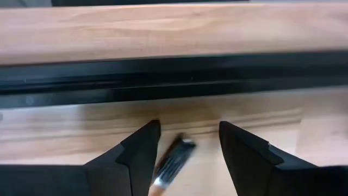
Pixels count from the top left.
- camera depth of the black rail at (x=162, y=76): 8.0 centimetres
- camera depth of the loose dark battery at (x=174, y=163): 10.7 centimetres
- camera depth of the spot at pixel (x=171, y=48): 8.7 centimetres
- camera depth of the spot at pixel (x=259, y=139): 7.9 centimetres
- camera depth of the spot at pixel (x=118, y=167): 5.3 centimetres
